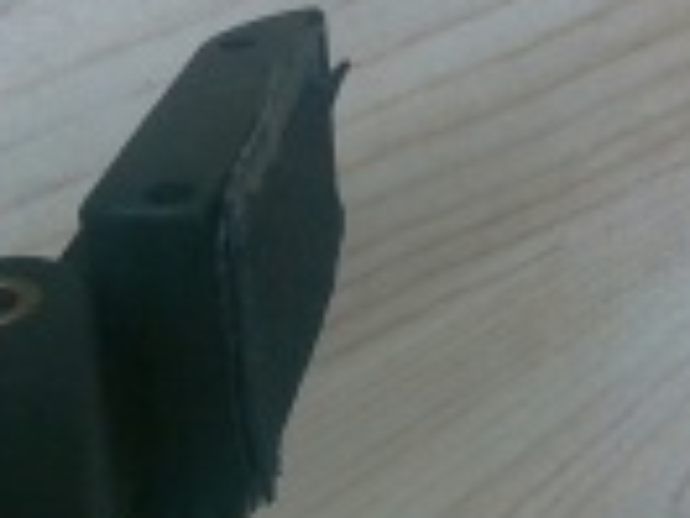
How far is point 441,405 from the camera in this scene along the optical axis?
16.9cm

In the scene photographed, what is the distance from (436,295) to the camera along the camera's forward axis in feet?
0.557

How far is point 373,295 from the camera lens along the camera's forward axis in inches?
6.70

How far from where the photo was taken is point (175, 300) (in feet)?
0.273

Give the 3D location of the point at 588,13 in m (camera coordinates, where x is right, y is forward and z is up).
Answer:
(0.038, 0.170, 0.038)

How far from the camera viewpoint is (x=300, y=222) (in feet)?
0.326

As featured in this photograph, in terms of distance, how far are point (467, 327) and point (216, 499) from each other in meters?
0.085

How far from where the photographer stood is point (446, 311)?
0.170m

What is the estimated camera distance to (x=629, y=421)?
0.168 m

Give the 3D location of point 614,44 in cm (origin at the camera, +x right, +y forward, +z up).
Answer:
(4.2, 16.9, 3.3)

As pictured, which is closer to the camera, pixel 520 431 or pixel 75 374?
pixel 75 374

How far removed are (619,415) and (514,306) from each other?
0.074 ft

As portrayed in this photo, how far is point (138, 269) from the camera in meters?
0.083

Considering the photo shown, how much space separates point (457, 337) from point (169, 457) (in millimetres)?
86

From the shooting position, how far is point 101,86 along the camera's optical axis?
174 mm

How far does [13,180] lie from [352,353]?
55 mm

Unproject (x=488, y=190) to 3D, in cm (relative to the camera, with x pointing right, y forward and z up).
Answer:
(2.2, 17.0, 1.0)
